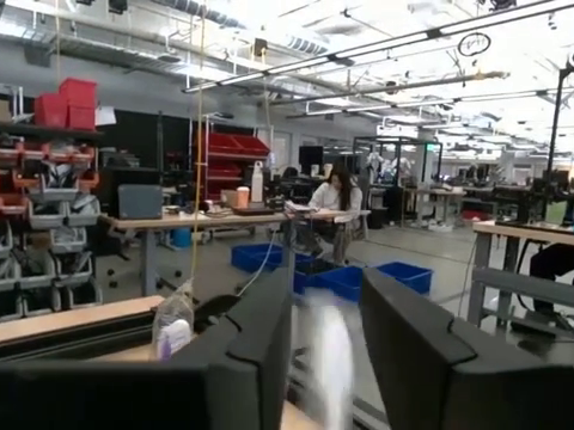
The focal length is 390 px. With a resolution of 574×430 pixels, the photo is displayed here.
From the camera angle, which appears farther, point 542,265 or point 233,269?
point 233,269

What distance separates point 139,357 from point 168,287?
2.828 meters

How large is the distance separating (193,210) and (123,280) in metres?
1.270

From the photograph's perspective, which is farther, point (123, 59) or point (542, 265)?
point (123, 59)

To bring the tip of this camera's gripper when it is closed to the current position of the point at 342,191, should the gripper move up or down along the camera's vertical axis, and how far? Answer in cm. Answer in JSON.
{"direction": "up", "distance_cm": 23.8}

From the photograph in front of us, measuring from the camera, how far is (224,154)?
4692 mm

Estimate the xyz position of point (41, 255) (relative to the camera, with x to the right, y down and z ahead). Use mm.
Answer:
(-1217, 198, 1891)

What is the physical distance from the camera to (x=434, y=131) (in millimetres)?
5351

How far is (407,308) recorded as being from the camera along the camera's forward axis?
0.255 feet

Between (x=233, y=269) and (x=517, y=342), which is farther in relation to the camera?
(x=233, y=269)

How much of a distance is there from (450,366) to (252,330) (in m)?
0.033

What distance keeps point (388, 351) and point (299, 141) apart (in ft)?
18.337

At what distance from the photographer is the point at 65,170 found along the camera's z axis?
186.2 cm

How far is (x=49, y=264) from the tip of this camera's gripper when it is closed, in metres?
2.147

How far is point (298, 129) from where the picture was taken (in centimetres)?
555.4

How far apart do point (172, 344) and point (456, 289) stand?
3654 millimetres

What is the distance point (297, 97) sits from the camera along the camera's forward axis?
5457 millimetres

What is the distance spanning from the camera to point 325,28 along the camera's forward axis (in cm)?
451.1

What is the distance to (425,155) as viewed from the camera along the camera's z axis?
527.2 cm

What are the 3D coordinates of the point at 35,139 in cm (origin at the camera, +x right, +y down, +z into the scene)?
(-118.9, -35.9, 180.4)

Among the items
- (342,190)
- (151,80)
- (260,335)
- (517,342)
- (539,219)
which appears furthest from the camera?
(151,80)

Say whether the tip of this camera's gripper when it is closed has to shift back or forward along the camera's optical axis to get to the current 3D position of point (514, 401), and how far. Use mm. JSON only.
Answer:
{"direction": "back", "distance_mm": 65}

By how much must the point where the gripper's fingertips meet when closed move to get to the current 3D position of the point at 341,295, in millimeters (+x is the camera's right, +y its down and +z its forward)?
(418, 618, 2934)

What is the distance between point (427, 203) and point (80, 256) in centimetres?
456.1

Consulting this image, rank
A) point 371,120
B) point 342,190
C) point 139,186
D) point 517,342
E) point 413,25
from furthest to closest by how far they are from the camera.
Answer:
1. point 371,120
2. point 413,25
3. point 342,190
4. point 517,342
5. point 139,186

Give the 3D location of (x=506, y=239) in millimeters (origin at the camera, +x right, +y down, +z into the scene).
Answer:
(1454, 162, 2537)

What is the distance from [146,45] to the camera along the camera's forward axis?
446.4 cm
